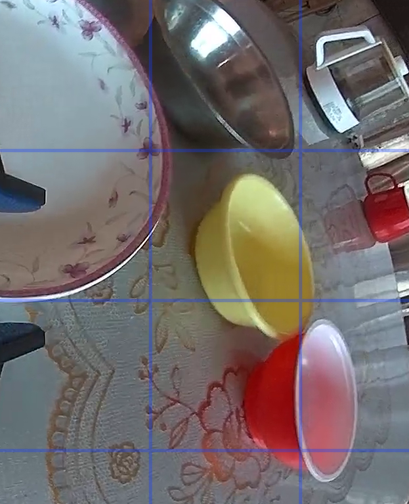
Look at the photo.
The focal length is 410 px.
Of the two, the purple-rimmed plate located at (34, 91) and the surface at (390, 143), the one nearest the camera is the purple-rimmed plate located at (34, 91).
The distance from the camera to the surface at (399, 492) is 0.555 m.
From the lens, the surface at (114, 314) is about 0.212 m away.
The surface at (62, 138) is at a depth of 0.197 m.
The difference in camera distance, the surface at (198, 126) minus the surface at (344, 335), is -0.168 m.
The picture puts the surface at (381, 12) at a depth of 1.760 m.
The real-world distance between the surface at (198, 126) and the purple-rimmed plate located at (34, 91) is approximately 0.134 m.
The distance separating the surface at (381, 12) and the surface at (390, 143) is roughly 0.783 m.
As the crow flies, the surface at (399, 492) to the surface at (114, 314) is 0.650 m.
